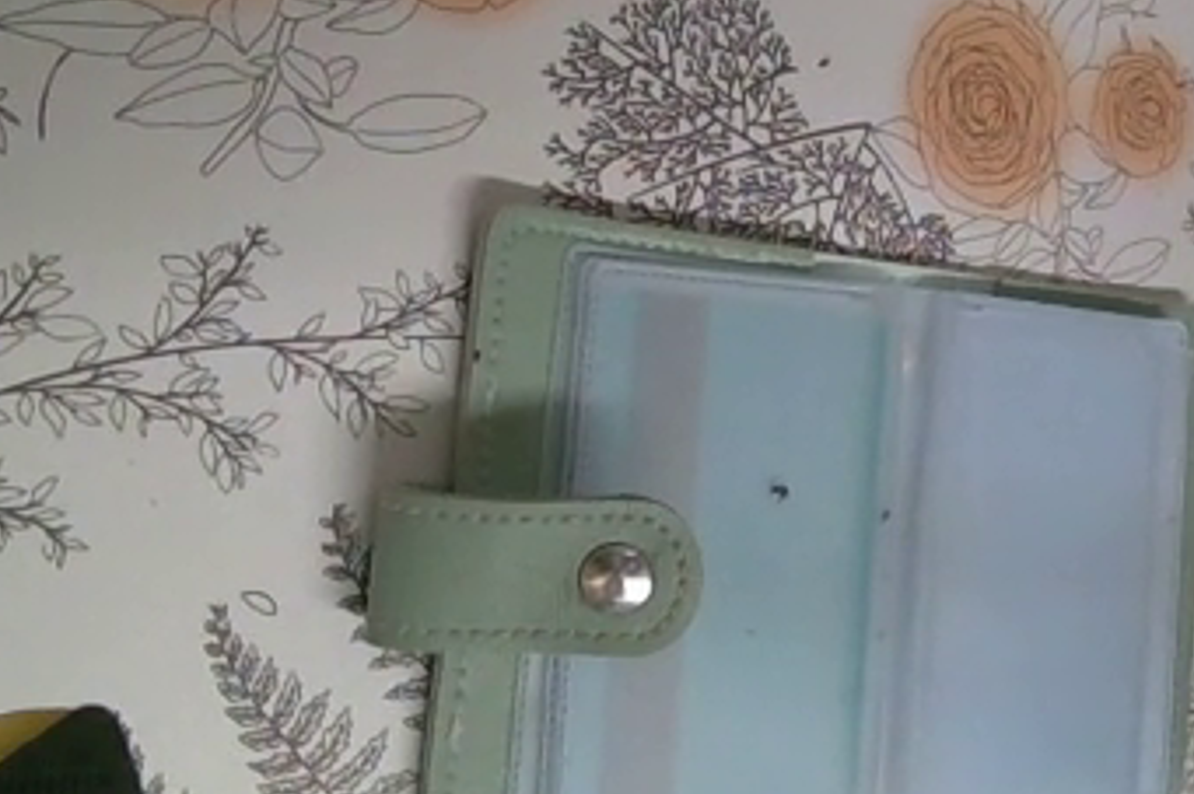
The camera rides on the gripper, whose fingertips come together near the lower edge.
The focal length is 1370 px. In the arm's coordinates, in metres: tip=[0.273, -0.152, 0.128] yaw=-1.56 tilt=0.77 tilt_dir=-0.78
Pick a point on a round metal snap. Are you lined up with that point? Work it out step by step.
Round metal snap: at (614, 571)
Spot straight below the gripper: (324, 566)
Error right in the picture ≈ 0.033 m
Error up in the picture ≈ -0.001 m
Picture right, in the arm's axes = (cos(yaw), sin(yaw)) = (cos(-1.56), sin(-1.56)) = (0.011, -1.000)
Picture up, in the arm's axes = (-sin(yaw), cos(yaw)) = (1.000, 0.011)
Move = error right * picture right + error up * picture up = 0.033 * (0.011, -1.000) + (-0.001) * (1.000, 0.011) = (-0.001, -0.033) m
Target = tip + move = (0.273, -0.152) + (-0.001, -0.033) = (0.272, -0.185) m
Length of the move = sqrt((-0.001)^2 + (-0.033)^2) = 0.033 m
Lined up (within 0.02 m)? 0.033 >= 0.02, so no
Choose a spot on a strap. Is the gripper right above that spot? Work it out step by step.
Strap: at (467, 571)
Spot straight below the gripper: (324, 566)
Error right in the picture ≈ 0.014 m
Error up in the picture ≈ 0.000 m
Picture right, in the arm's axes = (cos(yaw), sin(yaw)) = (cos(-1.56), sin(-1.56)) = (0.011, -1.000)
Picture up, in the arm's axes = (-sin(yaw), cos(yaw)) = (1.000, 0.011)
Move = error right * picture right + error up * picture up = 0.014 * (0.011, -1.000) + 0.000 * (1.000, 0.011) = (0.000, -0.014) m
Target = tip + move = (0.273, -0.152) + (0.000, -0.014) = (0.273, -0.166) m
Length of the move = sqrt(0.000^2 + (-0.014)^2) = 0.014 m
Lined up (within 0.02 m)? 0.014 < 0.02, so yes
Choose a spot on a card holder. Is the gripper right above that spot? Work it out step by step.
Card holder: at (905, 491)
Spot straight below the gripper: (324, 566)
Error right in the picture ≈ 0.097 m
Error up in the picture ≈ 0.004 m
Picture right, in the arm's axes = (cos(yaw), sin(yaw)) = (cos(-1.56), sin(-1.56)) = (0.011, -1.000)
Picture up, in the arm's axes = (-sin(yaw), cos(yaw)) = (1.000, 0.011)
Move = error right * picture right + error up * picture up = 0.097 * (0.011, -1.000) + 0.004 * (1.000, 0.011) = (0.005, -0.097) m
Target = tip + move = (0.273, -0.152) + (0.005, -0.097) = (0.278, -0.249) m
Length of the move = sqrt(0.005^2 + (-0.097)^2) = 0.097 m
Lined up (within 0.02 m)? 0.097 >= 0.02, so no
